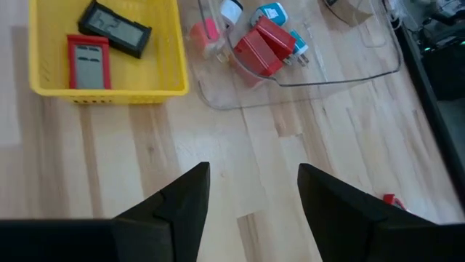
<question>If I exchange the positions of the red digital clock at pixel (88, 47) and the red block at pixel (278, 38), which way does the red block at pixel (278, 38) travel in this photo, left or right? Answer in JSON.</question>
<answer>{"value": "left"}</answer>
<question>If this photo were flipped top-to-bottom, which side of the red block at pixel (278, 38) would the red digital clock at pixel (88, 47) be on: left or right? Answer in JSON.</question>
<answer>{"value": "left"}</answer>
